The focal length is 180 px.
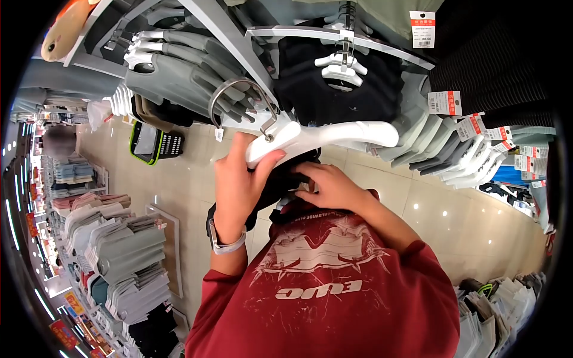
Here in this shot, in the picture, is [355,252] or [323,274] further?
[355,252]

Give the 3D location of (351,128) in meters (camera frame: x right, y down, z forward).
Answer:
(0.105, -0.084, 0.262)

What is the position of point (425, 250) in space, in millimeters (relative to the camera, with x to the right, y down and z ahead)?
(282, 135, 265)

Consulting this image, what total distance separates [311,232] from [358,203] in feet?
0.333

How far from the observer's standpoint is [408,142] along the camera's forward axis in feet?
1.715

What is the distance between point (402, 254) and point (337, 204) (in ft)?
0.560

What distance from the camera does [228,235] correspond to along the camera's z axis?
25.4 cm

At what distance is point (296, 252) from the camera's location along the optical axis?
0.939ft

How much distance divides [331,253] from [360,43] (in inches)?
19.47

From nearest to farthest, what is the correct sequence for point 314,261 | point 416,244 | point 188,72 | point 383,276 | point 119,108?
point 383,276
point 314,261
point 416,244
point 188,72
point 119,108

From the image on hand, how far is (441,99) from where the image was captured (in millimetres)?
223

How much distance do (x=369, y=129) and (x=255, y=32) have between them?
0.410m

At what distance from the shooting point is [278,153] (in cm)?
21.0

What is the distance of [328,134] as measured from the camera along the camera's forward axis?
251 millimetres

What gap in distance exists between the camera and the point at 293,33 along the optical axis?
38.8cm

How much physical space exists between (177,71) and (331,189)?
49.5 cm

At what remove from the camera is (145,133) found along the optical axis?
141.9cm

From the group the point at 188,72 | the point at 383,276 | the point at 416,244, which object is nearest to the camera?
the point at 383,276

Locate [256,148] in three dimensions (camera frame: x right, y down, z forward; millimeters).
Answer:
(-32, -40, 212)

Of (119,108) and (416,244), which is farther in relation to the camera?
(119,108)

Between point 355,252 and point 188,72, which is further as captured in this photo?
point 188,72

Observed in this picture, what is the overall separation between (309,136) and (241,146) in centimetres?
9.3

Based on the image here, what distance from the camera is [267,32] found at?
373 mm
